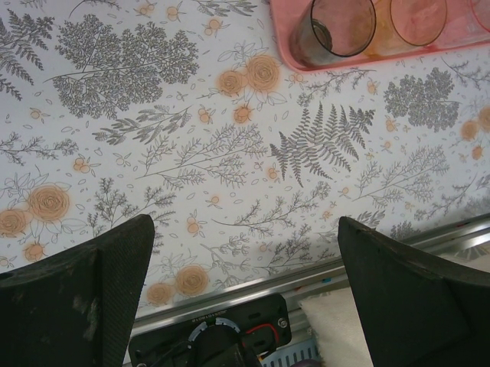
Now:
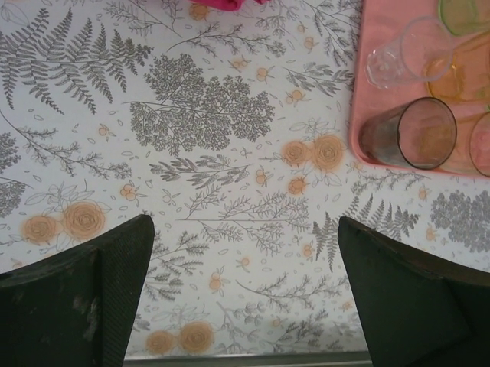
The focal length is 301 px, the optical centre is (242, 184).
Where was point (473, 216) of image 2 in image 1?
[429, 96]
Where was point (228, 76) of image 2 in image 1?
[139, 25]
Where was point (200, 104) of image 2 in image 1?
[121, 61]
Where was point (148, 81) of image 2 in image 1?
[61, 53]
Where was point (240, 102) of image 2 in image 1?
[159, 47]
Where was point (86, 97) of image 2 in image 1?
[7, 85]
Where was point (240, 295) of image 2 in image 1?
[221, 232]
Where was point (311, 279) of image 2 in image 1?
[284, 199]
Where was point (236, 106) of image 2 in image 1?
[158, 53]
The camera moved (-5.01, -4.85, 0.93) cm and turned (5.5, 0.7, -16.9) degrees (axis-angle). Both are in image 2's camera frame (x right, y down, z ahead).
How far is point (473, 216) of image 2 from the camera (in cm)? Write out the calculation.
Same point in image 1: (429, 96)
Lens distortion: small
Without the rotation = (429, 96) rotated by (-5.5, -0.7, 16.9) degrees = (434, 183)
Disparity in x = 434 - 473 = -39 px
Pixels from centre = 434 - 242 = 192 px
Depth = (focal length * move right - pixels from centre * move ahead) / disparity = (301 * (-5.01) - 192 * 0.93) / (-39) = (-1508.01 - 178.56) / (-39) = -1686.57 / (-39) = 43.2 cm
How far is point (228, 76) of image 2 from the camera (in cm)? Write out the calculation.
Same point in image 1: (139, 25)
Lens distortion: small
Without the rotation = (139, 25) rotated by (-5.5, -0.7, 16.9) degrees = (184, 37)
Disparity in x = 184 - 228 = -44 px
Pixels from centre = 184 - 242 = -58 px
Depth = (focal length * move right - pixels from centre * move ahead) / disparity = (301 * (-5.01) - (-58) * 0.93) / (-44) = (-1508.01 - (-53.94)) / (-44) = -1454.07 / (-44) = 33.0 cm
